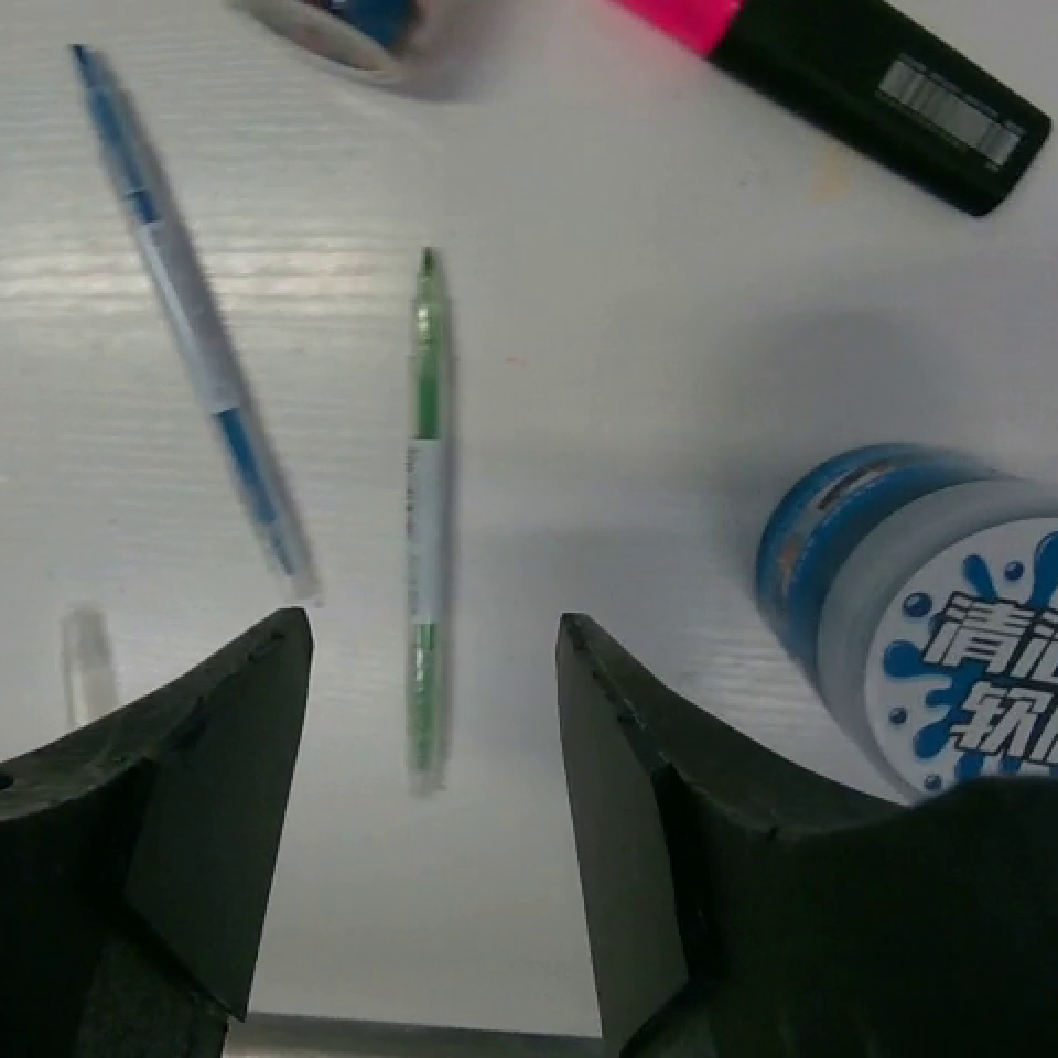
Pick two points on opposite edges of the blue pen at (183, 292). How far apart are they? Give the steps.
True size ≈ 14.6 cm
Edge pixels: (85, 47), (306, 597)
Size in pixels = √((306 - 85)² + (597 - 47)²) = 593 px
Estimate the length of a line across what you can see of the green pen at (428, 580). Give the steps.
True size ≈ 14.7 cm
Edge pixels: (425, 792), (433, 250)
Size in pixels = √((433 - 425)² + (792 - 250)²) = 542 px
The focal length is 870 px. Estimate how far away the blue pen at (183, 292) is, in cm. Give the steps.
Distance from the camera = focal length · true size / size in pixels = 870 · 14.6 / 593 = 21.4 cm
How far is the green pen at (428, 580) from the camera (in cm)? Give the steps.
Distance from the camera = focal length · true size / size in pixels = 870 · 14.7 / 542 = 23.6 cm
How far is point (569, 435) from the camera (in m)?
0.22
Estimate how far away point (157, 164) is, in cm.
21.2
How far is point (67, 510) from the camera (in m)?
0.23
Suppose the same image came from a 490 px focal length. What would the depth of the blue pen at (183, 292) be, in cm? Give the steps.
Distance from the camera = focal length · true size / size in pixels = 490 · 14.6 / 593 = 12.1 cm
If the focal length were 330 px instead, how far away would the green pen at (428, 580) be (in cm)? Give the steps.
Distance from the camera = focal length · true size / size in pixels = 330 · 14.7 / 542 = 9.0 cm
